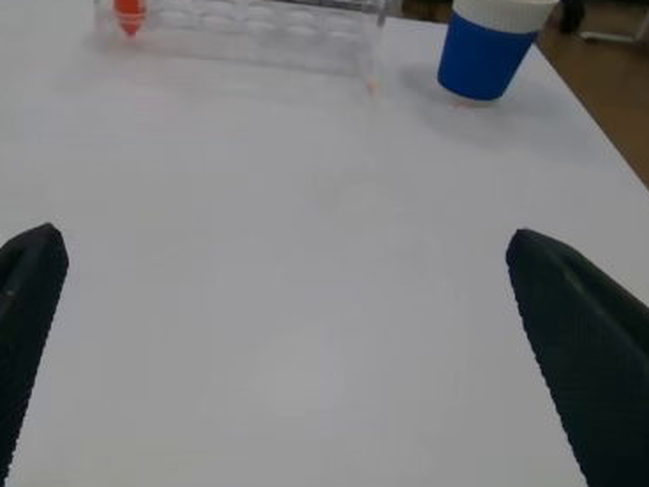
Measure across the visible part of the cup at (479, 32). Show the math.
Physical size: about 6.4 cm
Endpoints: (449, 26), (530, 44)
Size in the image = sqrt((530 - 449)^2 + (44 - 26)^2) = 83 px
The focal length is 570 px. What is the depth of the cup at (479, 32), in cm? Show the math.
Distance = focal length * physical size / size in the image = 570 * 6.4 / 83 = 44.0 cm
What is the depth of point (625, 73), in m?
2.465
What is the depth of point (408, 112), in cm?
47.5
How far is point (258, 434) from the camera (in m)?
0.250
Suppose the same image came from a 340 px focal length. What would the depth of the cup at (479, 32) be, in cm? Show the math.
Distance = focal length * physical size / size in the image = 340 * 6.4 / 83 = 26.2 cm
